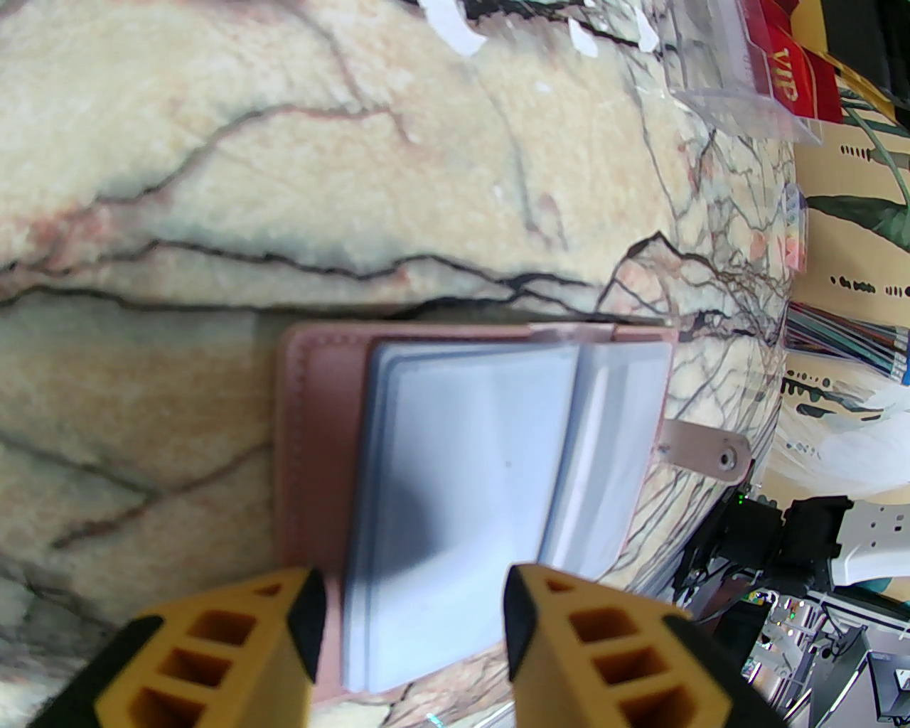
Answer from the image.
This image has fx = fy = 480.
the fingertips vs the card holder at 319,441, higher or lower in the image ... lower
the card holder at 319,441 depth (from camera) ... 8.5 cm
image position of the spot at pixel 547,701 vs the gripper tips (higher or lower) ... lower
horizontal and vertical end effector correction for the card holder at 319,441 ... 1.1 cm left, then 2.9 cm up
